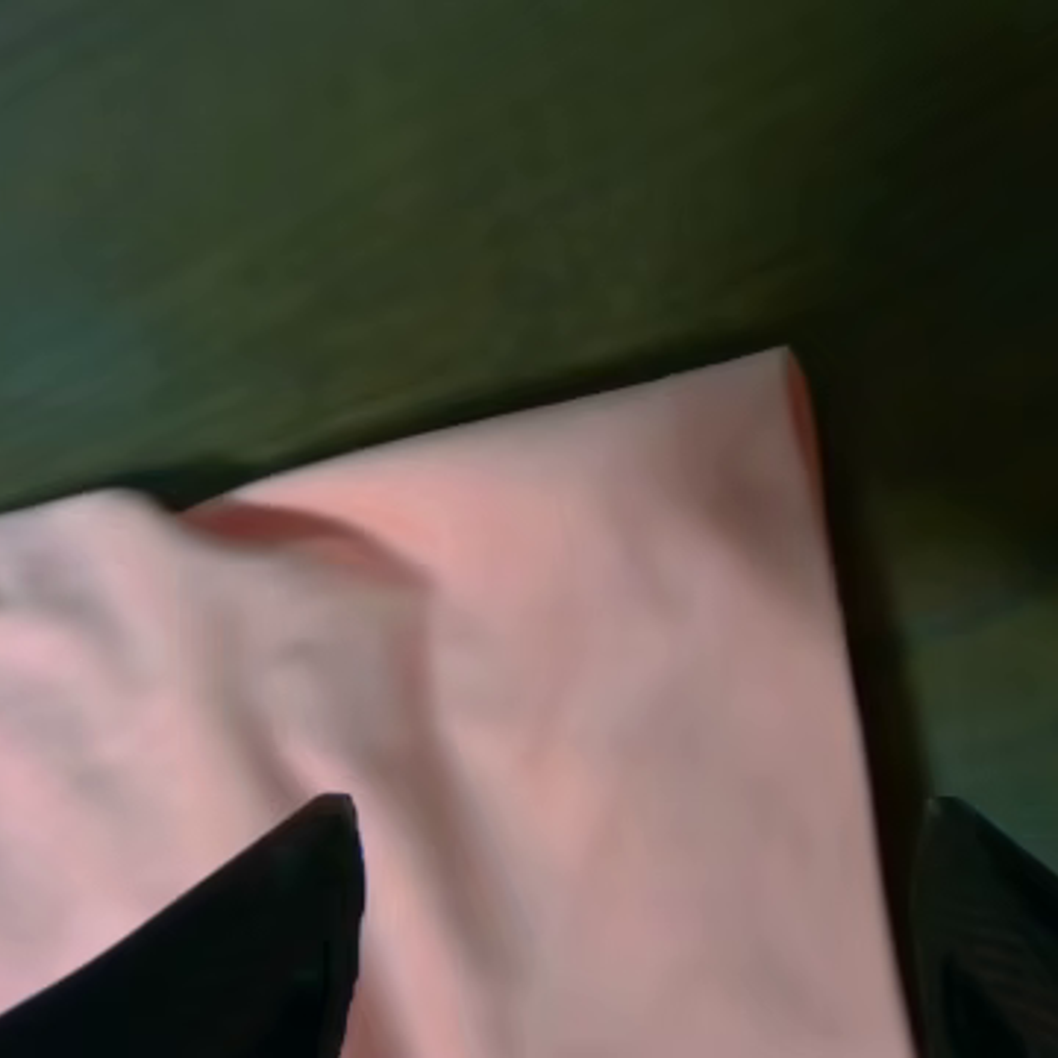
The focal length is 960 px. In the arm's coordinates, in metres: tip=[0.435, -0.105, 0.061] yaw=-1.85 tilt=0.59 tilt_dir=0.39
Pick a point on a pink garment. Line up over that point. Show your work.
Pink garment: pixel (492, 630)
Where the gripper would land: (789, 751)
Gap right in the image ≈ -0.056 m
Gap up in the image ≈ 0.017 m
Image right, in the arm's axes = (cos(yaw), sin(yaw)) = (cos(-1.85), sin(-1.85)) = (-0.276, -0.961)
Image up, in the arm's axes = (-sin(yaw), cos(yaw)) = (0.961, -0.276)
Move = gap right * image right + gap up * image up = -0.056 * (-0.276, -0.961) + 0.017 * (0.961, -0.276) = (0.032, 0.049) m
New position = tip + move = (0.435, -0.105) + (0.032, 0.049) = (0.467, -0.056) m
Distance to move = sqrt(0.032^2 + 0.049^2) = 0.059 m
Already lined up (within 0.02 m)? 0.059 >= 0.02, so no
